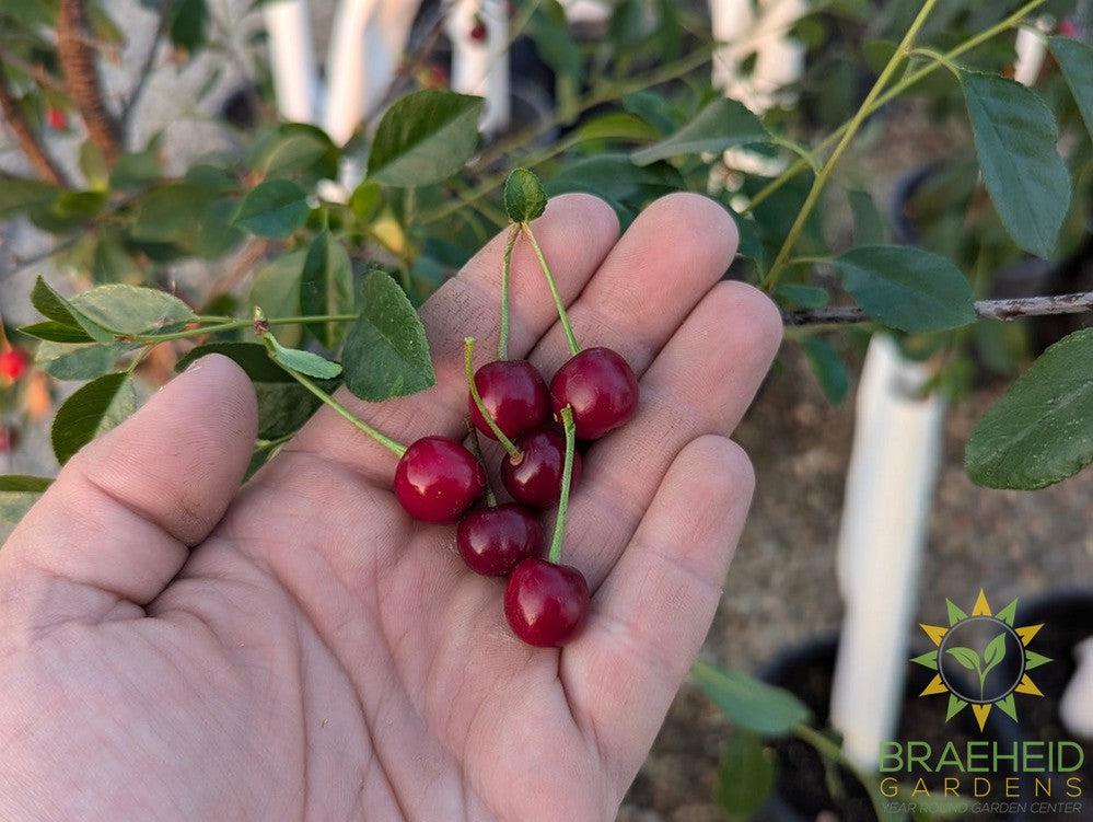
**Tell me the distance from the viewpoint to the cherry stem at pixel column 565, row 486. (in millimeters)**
283 mm

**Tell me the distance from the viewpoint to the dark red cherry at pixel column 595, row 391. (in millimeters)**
289 mm

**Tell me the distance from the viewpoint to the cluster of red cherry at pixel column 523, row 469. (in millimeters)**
293 mm

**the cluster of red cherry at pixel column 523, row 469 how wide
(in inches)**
1.6 in

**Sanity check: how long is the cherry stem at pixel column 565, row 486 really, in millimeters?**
28 mm

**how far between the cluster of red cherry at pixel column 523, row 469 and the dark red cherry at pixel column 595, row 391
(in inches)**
0.8 in

